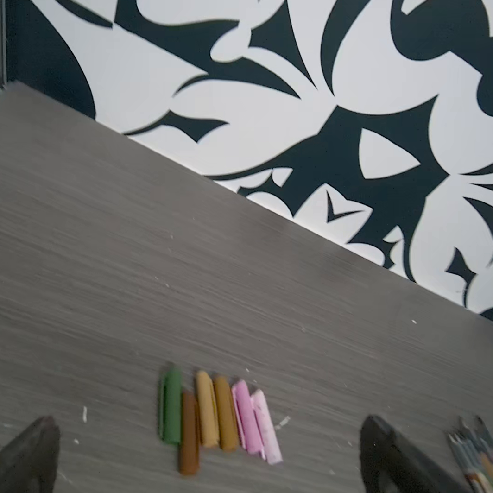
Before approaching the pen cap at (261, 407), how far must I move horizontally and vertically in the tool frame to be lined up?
Right by 5.5 cm, down by 16.5 cm
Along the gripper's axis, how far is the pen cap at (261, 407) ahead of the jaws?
About 14.5 cm
